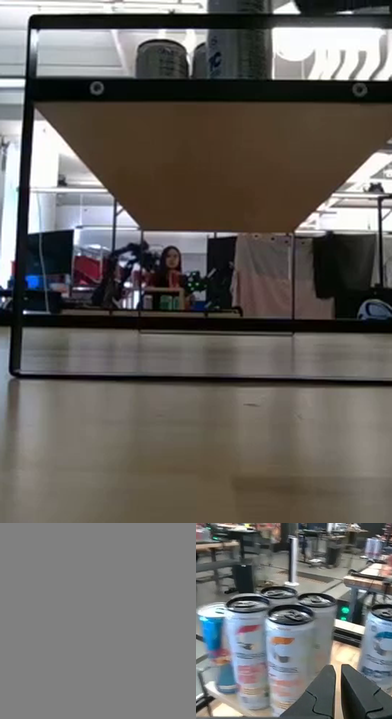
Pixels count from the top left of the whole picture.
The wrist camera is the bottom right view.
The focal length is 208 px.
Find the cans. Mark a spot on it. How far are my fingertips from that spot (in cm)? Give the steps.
Where the fingertips would meet: at (335, 675), depth ≈ 11.0 cm
Cans: at (271, 644), depth ≈ 22.5 cm
Ahead = object depth − fingertip depth = 22.5 − 11.0 = 11.5 cm
Right of the fingertips ≈ -5.9 cm
Down from the fingertips ≈ -1.4 cm
Straight-line distance = √(ahead² + right² + down²) = √(11.5² + (-5.9)² + (-1.4)²) = 13.0 cm
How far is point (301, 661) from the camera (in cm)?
23.4
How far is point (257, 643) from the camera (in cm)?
24.6
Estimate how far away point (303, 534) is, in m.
5.579
